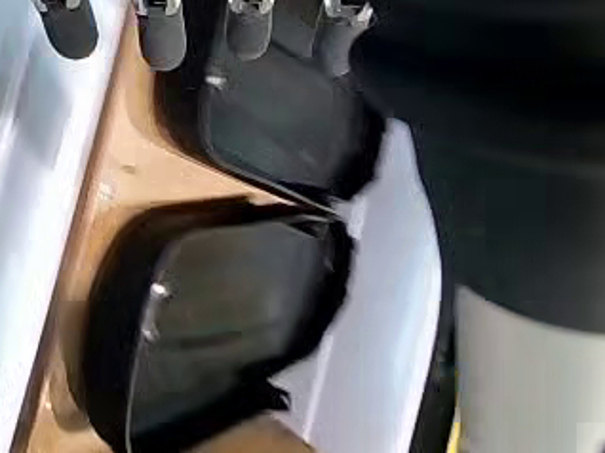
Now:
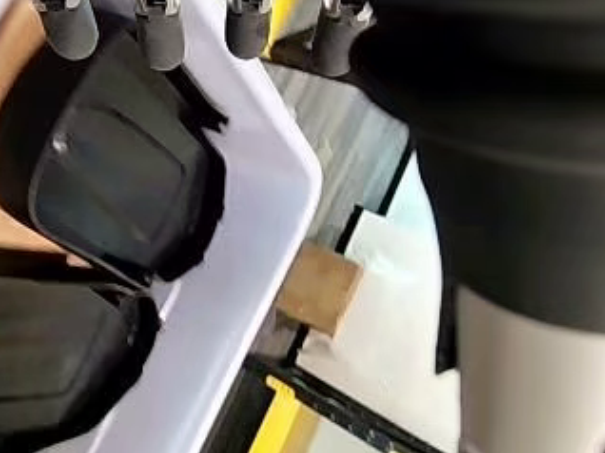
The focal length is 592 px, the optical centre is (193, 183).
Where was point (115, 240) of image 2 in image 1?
[288, 166]
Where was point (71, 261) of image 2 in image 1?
[257, 201]
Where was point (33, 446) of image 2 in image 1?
[269, 370]
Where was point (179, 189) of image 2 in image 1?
[335, 107]
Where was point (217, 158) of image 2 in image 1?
hidden
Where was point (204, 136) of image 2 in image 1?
hidden
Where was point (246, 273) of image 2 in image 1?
hidden
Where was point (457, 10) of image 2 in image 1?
on the gripper
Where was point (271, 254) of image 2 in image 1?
hidden
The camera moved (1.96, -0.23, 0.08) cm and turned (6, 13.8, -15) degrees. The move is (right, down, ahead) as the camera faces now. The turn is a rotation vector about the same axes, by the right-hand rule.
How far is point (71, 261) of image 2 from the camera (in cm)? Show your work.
In image 1: (257, 201)
Lens distortion: small
With the camera's turn undone = (257, 201) rotated by (-6, -13.8, 15) degrees = (100, 261)
Disparity in x = 100 − 71 = 29 px
Pixels from centre = 100 − 193 = -93 px
Depth = (focal length × move right − pixels from centre × move ahead) ÷ disparity = (592 × 1.96 − (-93) × 0.08) ÷ 29 = (1160.32 − (-7.44)) ÷ 29 = 1167.76 ÷ 29 = 40.3 cm
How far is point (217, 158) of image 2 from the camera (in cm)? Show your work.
In image 1: hidden, so can't triangulate
Estimated depth ≈ 53.0 cm
